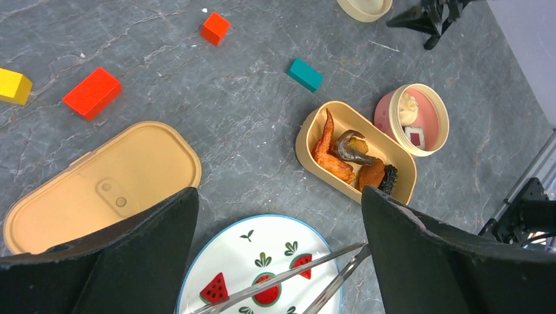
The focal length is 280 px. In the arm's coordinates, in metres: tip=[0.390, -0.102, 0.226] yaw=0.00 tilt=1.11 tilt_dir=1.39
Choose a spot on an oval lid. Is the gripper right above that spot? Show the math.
Oval lid: at (105, 182)
Going straight down, the gripper lands at: (218, 204)
Gap right in the image ≈ -0.120 m
Gap up in the image ≈ 0.021 m
Image right, in the arm's axes = (cos(yaw), sin(yaw)) = (cos(0.00), sin(0.00)) = (1.000, 0.000)
Image up, in the arm's axes = (-sin(yaw), cos(yaw)) = (0.000, 1.000)
Move = gap right × image right + gap up × image up = -0.120 × (1.000, 0.000) + 0.021 × (0.000, 1.000) = (-0.120, 0.021) m
New position = tip + move = (0.390, -0.102) + (-0.120, 0.021) = (0.270, -0.081) m
Distance to move = √((-0.120)² + 0.021²) = 0.122 m
Lined up (within 0.02 m)? 0.122 ≥ 0.02, so no
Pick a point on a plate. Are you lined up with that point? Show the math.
Plate: at (275, 242)
Going straight down, the gripper lands at: (218, 204)
Gap right in the image ≈ 0.073 m
Gap up in the image ≈ -0.046 m
Image right, in the arm's axes = (cos(yaw), sin(yaw)) = (cos(0.00), sin(0.00)) = (1.000, 0.000)
Image up, in the arm's axes = (-sin(yaw), cos(yaw)) = (0.000, 1.000)
Move = gap right × image right + gap up × image up = 0.073 × (1.000, 0.000) + (-0.046) × (0.000, 1.000) = (0.073, -0.046) m
New position = tip + move = (0.390, -0.102) + (0.073, -0.046) = (0.463, -0.148) m
Distance to move = √(0.073² + (-0.046)²) = 0.086 m
Lined up (within 0.02 m)? 0.086 ≥ 0.02, so no
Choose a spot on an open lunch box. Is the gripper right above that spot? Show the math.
Open lunch box: at (301, 143)
Going straight down, the gripper lands at: (218, 204)
Gap right in the image ≈ 0.099 m
Gap up in the image ≈ 0.079 m
Image right, in the arm's axes = (cos(yaw), sin(yaw)) = (cos(0.00), sin(0.00)) = (1.000, 0.000)
Image up, in the arm's axes = (-sin(yaw), cos(yaw)) = (0.000, 1.000)
Move = gap right × image right + gap up × image up = 0.099 × (1.000, 0.000) + 0.079 × (0.000, 1.000) = (0.099, 0.079) m
New position = tip + move = (0.390, -0.102) + (0.099, 0.079) = (0.489, -0.023) m
Distance to move = √(0.099² + 0.079²) = 0.127 m
Lined up (within 0.02 m)? 0.127 ≥ 0.02, so no
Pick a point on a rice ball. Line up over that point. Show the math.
Rice ball: at (408, 108)
Going straight down, the gripper lands at: (218, 204)
Gap right in the image ≈ 0.284 m
Gap up in the image ≈ 0.152 m
Image right, in the arm's axes = (cos(yaw), sin(yaw)) = (cos(0.00), sin(0.00)) = (1.000, 0.000)
Image up, in the arm's axes = (-sin(yaw), cos(yaw)) = (0.000, 1.000)
Move = gap right × image right + gap up × image up = 0.284 × (1.000, 0.000) + 0.152 × (0.000, 1.000) = (0.284, 0.152) m
New position = tip + move = (0.390, -0.102) + (0.284, 0.152) = (0.674, 0.050) m
Distance to move = √(0.284² + 0.152²) = 0.322 m
Lined up to begin with (within 0.02 m)? 0.322 ≥ 0.02, so no
